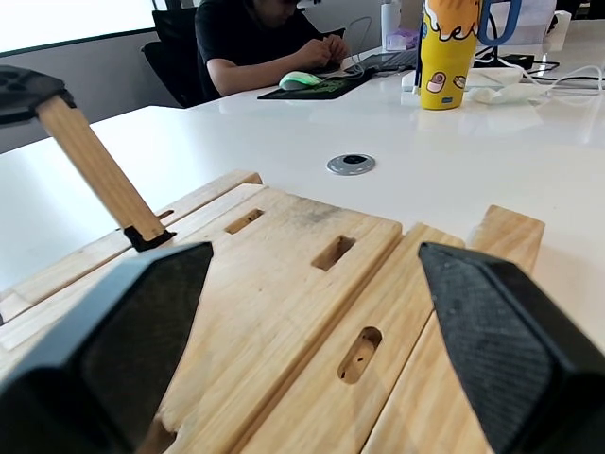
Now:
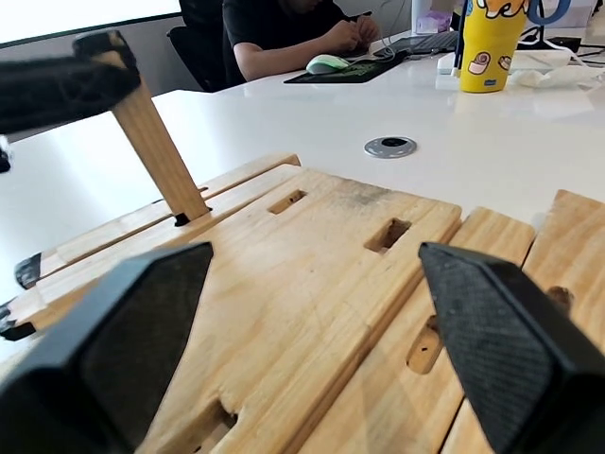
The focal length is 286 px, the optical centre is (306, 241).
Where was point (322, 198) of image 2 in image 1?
[278, 216]
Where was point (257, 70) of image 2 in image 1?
[231, 86]
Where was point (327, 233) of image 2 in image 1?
[279, 251]
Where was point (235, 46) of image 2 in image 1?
[208, 62]
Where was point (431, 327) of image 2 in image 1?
[367, 338]
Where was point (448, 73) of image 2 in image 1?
[410, 90]
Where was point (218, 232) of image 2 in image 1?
hidden
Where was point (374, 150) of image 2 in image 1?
[336, 168]
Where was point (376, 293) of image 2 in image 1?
[317, 309]
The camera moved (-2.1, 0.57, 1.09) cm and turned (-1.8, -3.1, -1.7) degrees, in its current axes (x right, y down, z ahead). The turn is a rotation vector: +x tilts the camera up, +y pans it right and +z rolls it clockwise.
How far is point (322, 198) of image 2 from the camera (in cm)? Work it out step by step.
Match in image 1: (278, 216)
Lens distortion: small
Without the rotation = (278, 216) rotated by (1.8, 3.1, 1.7) degrees = (294, 206)
Shift in x = 294 - 322 = -28 px
Pixels from centre = 294 - 306 = -12 px
Depth = (focal length · move right - pixels from centre · move ahead) / shift = (286 · (-2.1) - (-12) · 1.09) / (-28) = (-600.6 - (-13.08)) / (-28) = -587.52 / (-28) = 21.0 cm
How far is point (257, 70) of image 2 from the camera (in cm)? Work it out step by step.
Match in image 1: (231, 86)
Lens distortion: small
Without the rotation = (231, 86) rotated by (1.8, 3.1, 1.7) degrees = (251, 74)
Shift in x = 251 - 257 = -6 px, too small to triangulate
Depth by eye ≈ 86.8 cm
